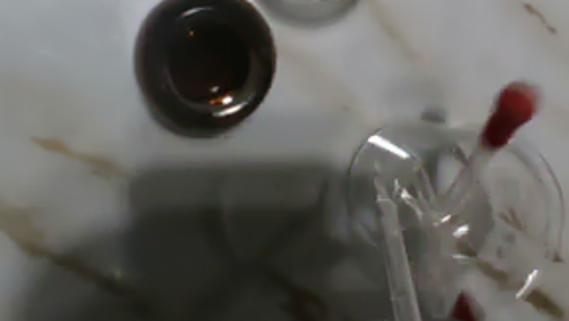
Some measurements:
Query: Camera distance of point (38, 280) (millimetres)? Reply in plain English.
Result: Looks like 416mm.
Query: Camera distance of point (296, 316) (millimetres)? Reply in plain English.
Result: Looks like 440mm.
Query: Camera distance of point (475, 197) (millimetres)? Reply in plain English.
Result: Looks like 444mm.
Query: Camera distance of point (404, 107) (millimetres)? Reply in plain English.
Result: Looks like 430mm.
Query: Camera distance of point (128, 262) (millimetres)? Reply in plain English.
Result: Looks like 422mm.
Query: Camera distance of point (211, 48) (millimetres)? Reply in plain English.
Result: Looks like 324mm.
